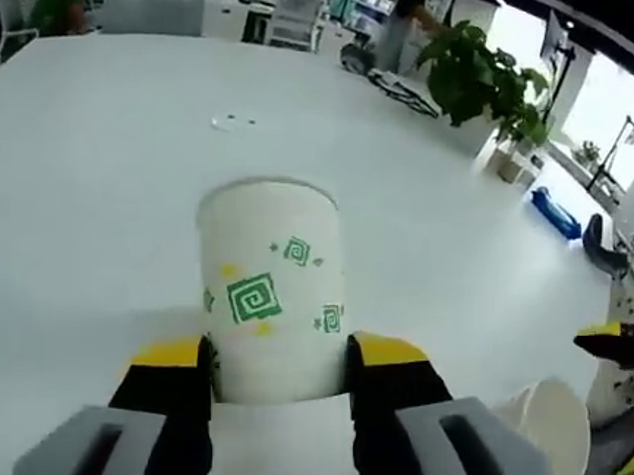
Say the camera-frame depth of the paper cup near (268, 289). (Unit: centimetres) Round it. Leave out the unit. 10
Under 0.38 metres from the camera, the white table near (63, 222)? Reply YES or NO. YES
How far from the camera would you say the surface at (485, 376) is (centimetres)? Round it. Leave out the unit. 24
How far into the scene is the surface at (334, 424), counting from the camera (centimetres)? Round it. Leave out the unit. 18
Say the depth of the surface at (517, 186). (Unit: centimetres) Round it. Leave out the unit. 69
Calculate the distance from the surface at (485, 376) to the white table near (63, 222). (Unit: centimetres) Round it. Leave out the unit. 41
